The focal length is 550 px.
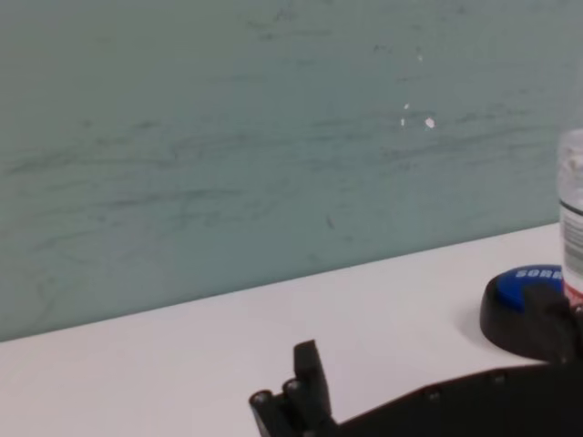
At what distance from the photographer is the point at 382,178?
512 millimetres

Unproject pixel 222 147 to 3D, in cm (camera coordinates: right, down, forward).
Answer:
(-6.5, -7.0, 47.3)

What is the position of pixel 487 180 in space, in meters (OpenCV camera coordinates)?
(0.184, -0.047, 0.536)

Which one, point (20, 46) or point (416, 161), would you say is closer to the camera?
point (20, 46)

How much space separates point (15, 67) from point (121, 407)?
26.6 cm

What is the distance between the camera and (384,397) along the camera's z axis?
33.0cm

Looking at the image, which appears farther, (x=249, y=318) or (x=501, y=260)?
(x=501, y=260)

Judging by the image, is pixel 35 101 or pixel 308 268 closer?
pixel 35 101

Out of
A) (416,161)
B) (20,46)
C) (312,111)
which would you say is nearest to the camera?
(20,46)

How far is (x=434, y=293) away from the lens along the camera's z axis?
450mm

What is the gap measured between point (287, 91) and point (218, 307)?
0.647 feet

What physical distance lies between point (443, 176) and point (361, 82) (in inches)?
4.80

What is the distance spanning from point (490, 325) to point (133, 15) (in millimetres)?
348

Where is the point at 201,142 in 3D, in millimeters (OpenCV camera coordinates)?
(-83, -74, 468)

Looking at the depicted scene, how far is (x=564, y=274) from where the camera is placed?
249mm

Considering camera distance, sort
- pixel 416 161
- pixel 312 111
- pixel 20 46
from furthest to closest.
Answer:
pixel 416 161 > pixel 312 111 > pixel 20 46

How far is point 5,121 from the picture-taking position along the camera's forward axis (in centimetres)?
43.1

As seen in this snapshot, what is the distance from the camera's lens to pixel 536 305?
7.55 inches

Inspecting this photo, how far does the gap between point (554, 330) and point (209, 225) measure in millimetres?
350

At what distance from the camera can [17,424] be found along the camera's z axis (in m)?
0.357

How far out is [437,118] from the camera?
507 mm

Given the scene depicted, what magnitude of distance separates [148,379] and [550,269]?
0.936 ft

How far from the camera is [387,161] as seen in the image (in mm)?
508
